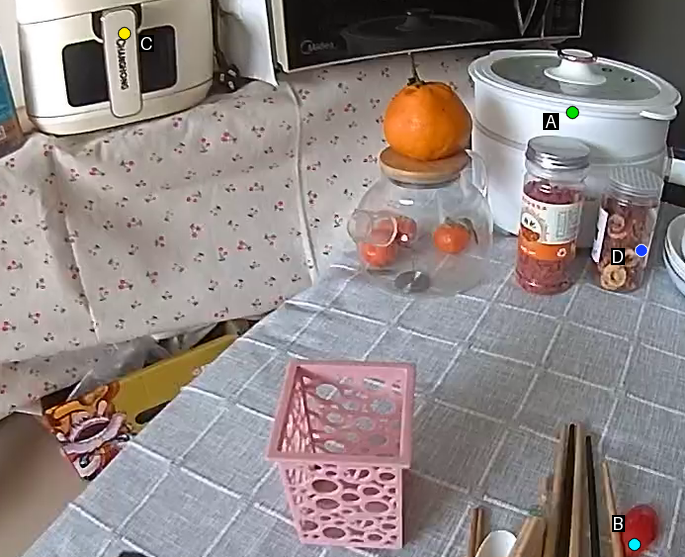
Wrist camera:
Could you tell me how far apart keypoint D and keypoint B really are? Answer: Estimated: 31.6 centimetres.
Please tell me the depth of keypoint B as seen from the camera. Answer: The camera is 33.3 centimetres from keypoint B.
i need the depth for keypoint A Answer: Keypoint A sits about 53.9 centimetres away.
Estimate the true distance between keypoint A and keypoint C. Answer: 44.5 centimetres or so.
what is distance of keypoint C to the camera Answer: Depth: 55.5 centimetres.
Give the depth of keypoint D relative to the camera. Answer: The camera is 55.1 centimetres from keypoint D.
